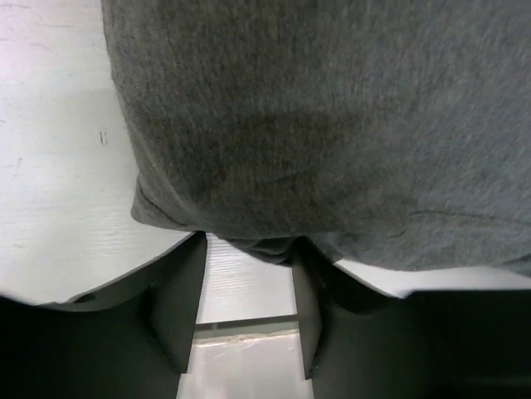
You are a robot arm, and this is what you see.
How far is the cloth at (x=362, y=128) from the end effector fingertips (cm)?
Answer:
7.1 centimeters away.
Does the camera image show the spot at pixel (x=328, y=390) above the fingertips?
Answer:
No.
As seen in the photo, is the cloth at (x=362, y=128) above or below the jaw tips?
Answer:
The cloth at (x=362, y=128) appears above the jaw tips in the photo.
